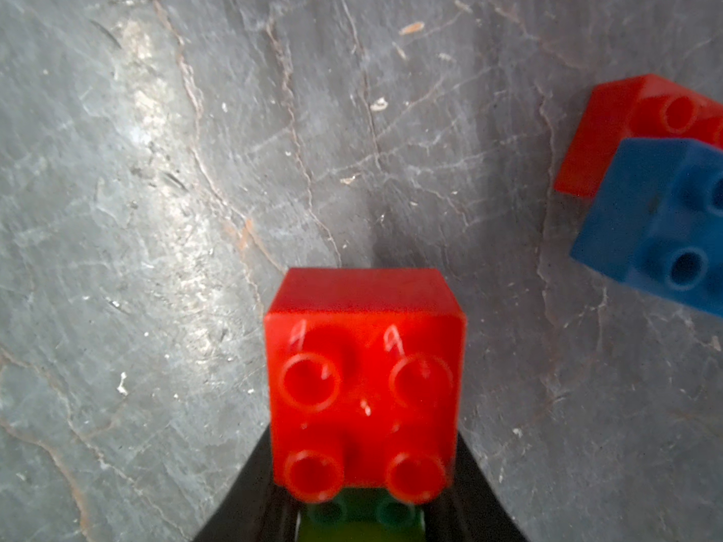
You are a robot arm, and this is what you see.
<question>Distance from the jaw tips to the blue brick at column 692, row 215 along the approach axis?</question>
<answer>0.007 meters</answer>
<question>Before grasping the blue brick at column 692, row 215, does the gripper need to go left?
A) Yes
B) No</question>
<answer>B)</answer>
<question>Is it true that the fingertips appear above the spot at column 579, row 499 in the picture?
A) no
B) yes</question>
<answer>B)</answer>
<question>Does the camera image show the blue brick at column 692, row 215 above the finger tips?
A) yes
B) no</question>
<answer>A)</answer>
